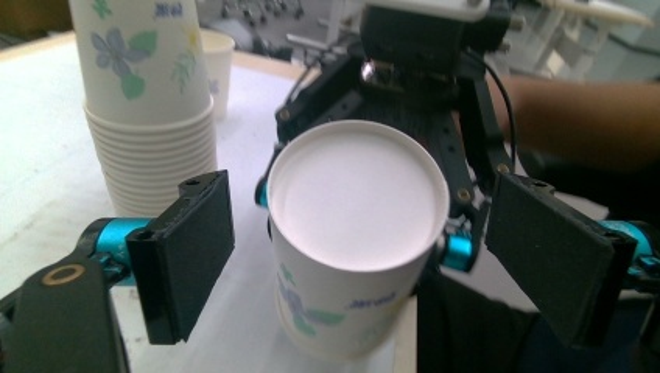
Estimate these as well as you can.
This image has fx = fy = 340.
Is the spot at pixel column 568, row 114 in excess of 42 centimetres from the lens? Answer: No
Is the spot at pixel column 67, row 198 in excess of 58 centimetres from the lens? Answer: No
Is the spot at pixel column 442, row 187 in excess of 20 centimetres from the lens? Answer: No
